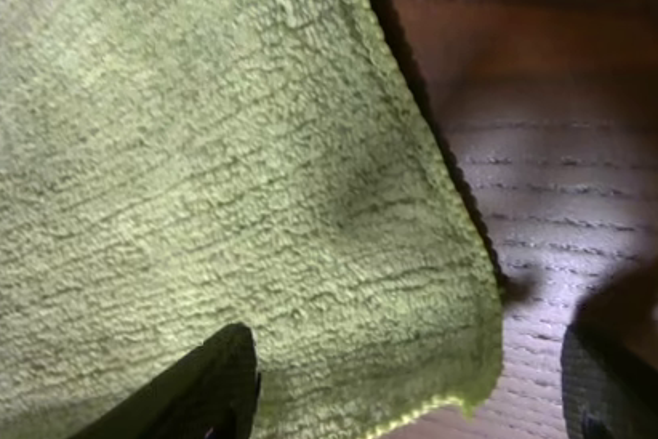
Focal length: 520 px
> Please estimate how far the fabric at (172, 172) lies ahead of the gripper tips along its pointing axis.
About 3.7 cm.
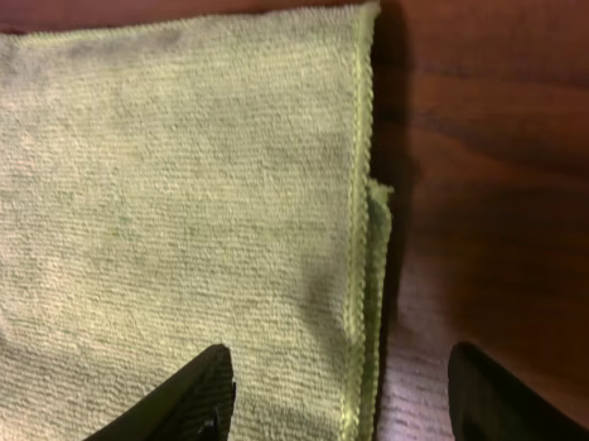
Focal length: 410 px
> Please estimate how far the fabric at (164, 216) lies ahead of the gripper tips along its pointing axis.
About 5.1 cm.
